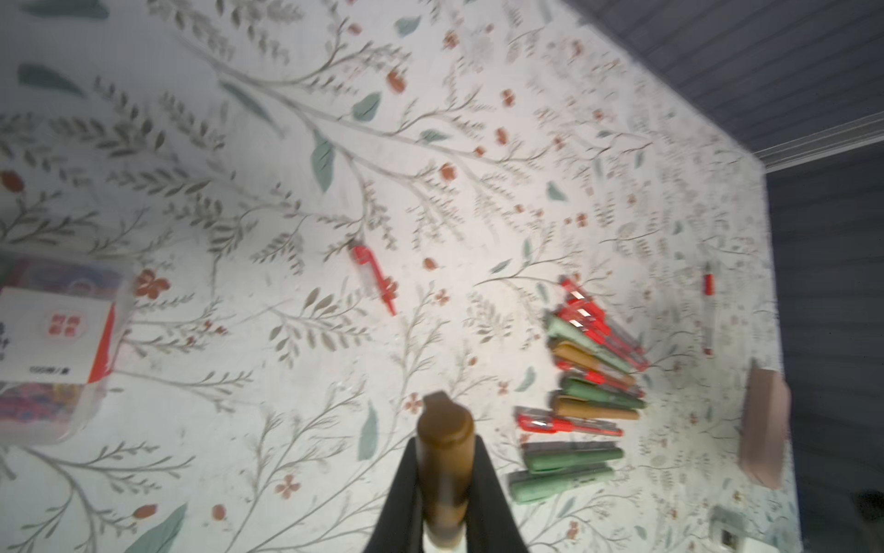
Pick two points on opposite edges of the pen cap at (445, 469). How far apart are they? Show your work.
Actual size ≈ 1.2 cm
Edges: (417, 469), (472, 469)
Size in pixels = 472 − 417 = 55 px
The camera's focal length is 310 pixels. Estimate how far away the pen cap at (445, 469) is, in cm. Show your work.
Distance = focal length × actual size ÷ size in pixels = 310 × 1.2 ÷ 55 = 6.8 cm
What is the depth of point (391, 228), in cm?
22.7
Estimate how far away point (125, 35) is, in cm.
16.2
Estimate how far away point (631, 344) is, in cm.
35.6
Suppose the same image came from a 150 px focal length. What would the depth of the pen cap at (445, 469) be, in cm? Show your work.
Distance = focal length × actual size ÷ size in pixels = 150 × 1.2 ÷ 55 = 3.3 cm
